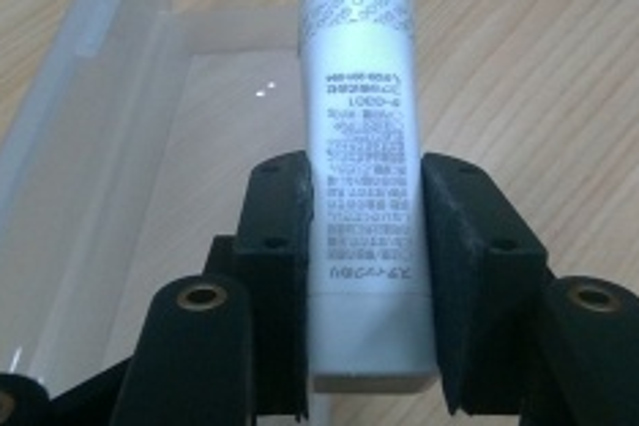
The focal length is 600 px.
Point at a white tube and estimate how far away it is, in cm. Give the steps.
Pixel: (359, 116)
Edge pixels: (311, 159), (423, 157)
Size in pixels = √((423 - 311)² + (159 - 157)²) = 112 px
True size ≈ 2.0 cm
Distance from the camera = focal length · true size / size in pixels = 600 · 2.0 / 112 = 10.7 cm
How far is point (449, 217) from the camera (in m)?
0.087
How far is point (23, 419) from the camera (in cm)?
5.7
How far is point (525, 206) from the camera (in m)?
0.179
